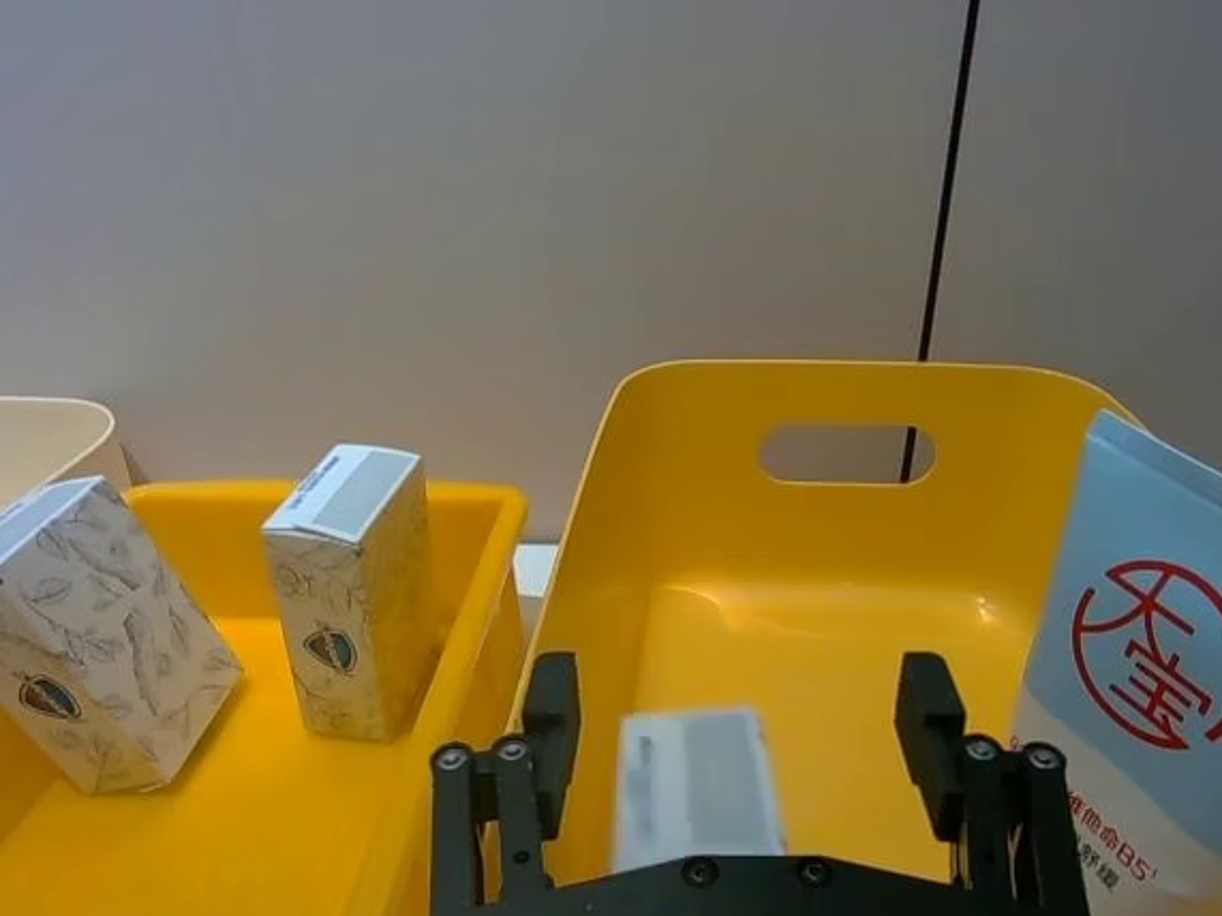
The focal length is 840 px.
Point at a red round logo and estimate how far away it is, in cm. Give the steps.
Position in the image: (1158, 640)
Opposite edges: (1159, 561), (1159, 747)
Span in the image = 747 - 561 = 186 px
Actual span ~ 3.8 cm
Distance = focal length * actual span / span in the image = 840 * 3.8 / 186 = 17.2 cm
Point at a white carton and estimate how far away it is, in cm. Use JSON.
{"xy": [116, 668], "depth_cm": 28.7}
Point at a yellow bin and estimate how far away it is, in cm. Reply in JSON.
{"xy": [715, 583], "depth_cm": 41.6}
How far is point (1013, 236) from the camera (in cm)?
36.3
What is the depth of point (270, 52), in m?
0.338
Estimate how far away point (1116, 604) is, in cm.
17.7
